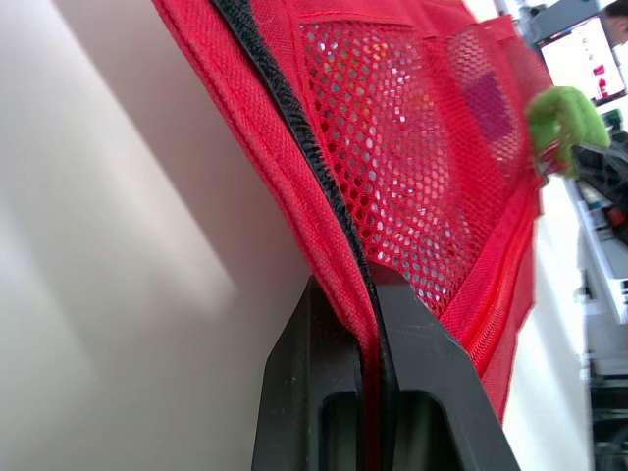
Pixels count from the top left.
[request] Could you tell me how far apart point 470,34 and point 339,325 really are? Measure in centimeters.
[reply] About 19.4 cm apart.
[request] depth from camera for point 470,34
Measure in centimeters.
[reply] The camera is 19.7 cm from point 470,34.
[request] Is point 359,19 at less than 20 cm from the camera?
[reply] yes
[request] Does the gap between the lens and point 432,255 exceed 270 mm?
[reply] no
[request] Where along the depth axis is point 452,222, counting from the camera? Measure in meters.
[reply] 0.132 m from the camera.
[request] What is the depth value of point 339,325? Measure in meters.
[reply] Approximately 0.064 m.
